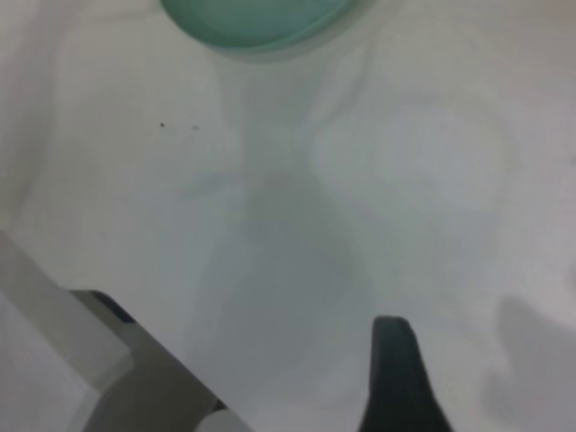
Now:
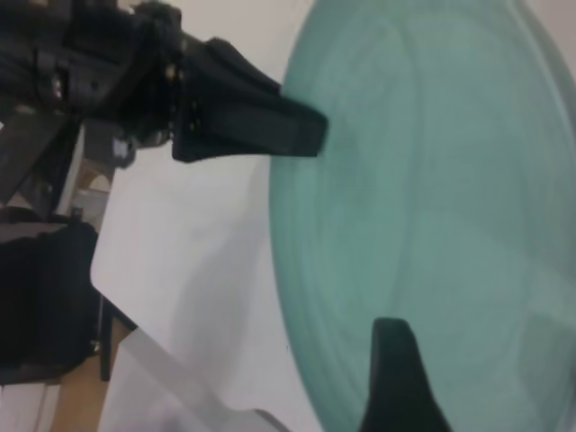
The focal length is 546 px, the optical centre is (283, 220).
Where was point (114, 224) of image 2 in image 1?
out of view
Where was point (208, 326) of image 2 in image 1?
[45, 186]
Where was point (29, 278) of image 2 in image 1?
out of view
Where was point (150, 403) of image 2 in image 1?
out of view
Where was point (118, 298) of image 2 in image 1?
out of view
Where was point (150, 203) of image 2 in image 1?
out of view
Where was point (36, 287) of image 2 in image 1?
out of view
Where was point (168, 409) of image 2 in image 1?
out of view
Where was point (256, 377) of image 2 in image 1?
[102, 255]
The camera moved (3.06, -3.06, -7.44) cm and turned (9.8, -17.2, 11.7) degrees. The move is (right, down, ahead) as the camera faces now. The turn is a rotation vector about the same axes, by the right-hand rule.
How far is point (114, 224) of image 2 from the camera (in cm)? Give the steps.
Same point in image 1: out of view, so can't triangulate
Estimated depth ≈ 79.2 cm
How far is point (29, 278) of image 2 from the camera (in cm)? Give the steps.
Same point in image 1: out of view, so can't triangulate
Estimated depth ≈ 161.1 cm
